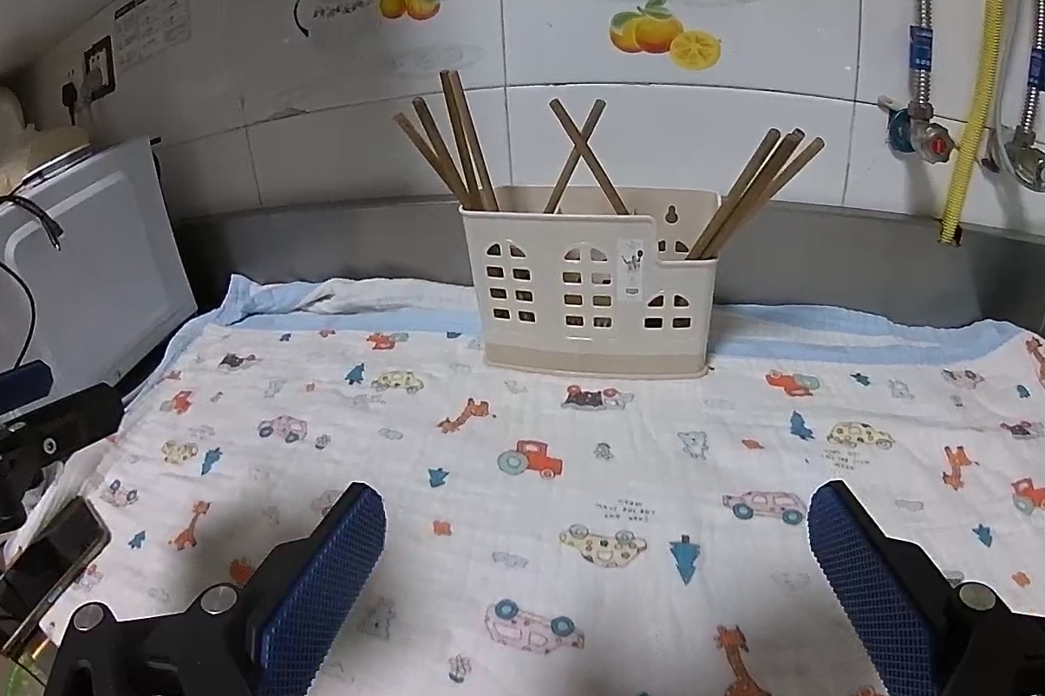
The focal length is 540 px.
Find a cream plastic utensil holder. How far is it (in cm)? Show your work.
Location: (582, 291)
Edge pixels: (475, 279), (714, 284)
Size in pixels = sqrt((714 - 475)^2 + (284 - 279)^2) = 239 px
Physical size ≈ 18.7 cm
Depth = focal length * physical size / size in pixels = 540 * 18.7 / 239 = 42.3 cm
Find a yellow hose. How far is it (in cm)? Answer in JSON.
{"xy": [991, 64], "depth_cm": 34.2}
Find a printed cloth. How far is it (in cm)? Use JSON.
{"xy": [601, 659], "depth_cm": 23.9}
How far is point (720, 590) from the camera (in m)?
0.271
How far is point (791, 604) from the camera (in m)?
0.258
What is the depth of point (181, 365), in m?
0.465
